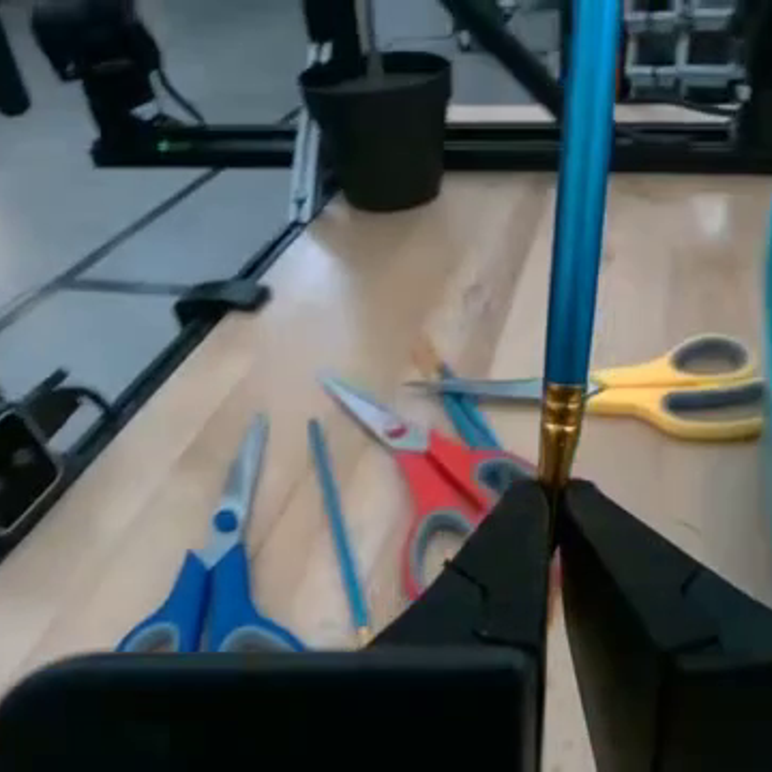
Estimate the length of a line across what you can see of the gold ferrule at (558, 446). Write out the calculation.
Real size: about 1.5 cm
Endpoints: (554, 492), (565, 387)
Size in pixels = sqrt((565 - 554)^2 + (492 - 387)^2) = 106 px
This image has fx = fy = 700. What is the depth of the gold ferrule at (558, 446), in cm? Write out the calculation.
Depth = focal length * real size / size in pixels = 700 * 1.5 / 106 = 9.9 cm
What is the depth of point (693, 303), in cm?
42.3
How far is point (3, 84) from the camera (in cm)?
52.6
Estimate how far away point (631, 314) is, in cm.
41.8
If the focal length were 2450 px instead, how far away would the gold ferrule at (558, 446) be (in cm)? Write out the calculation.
Depth = focal length * real size / size in pixels = 2450 * 1.5 / 106 = 34.7 cm
